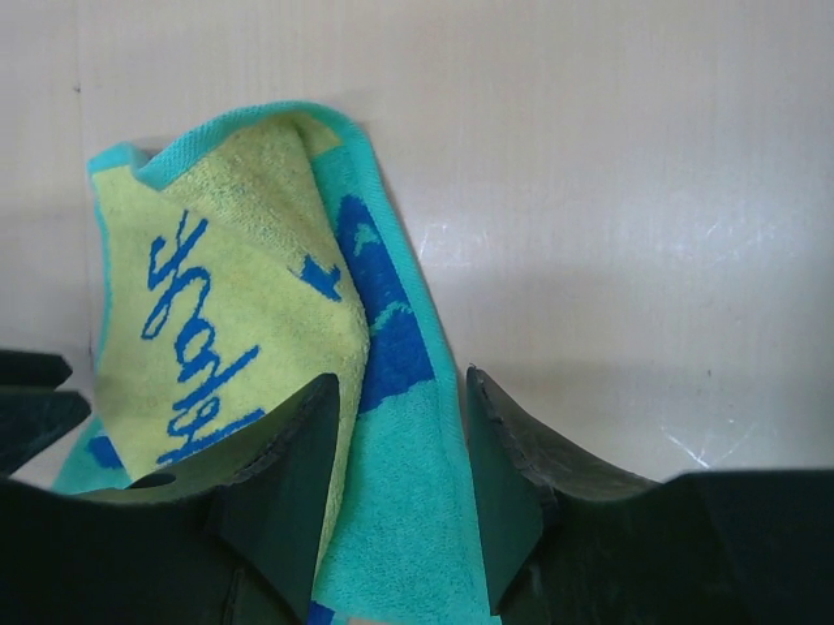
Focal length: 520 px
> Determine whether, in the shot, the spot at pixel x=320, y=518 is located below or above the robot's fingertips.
below
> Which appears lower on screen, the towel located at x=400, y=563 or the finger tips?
the towel located at x=400, y=563
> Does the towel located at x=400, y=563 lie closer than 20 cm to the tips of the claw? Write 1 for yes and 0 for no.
1
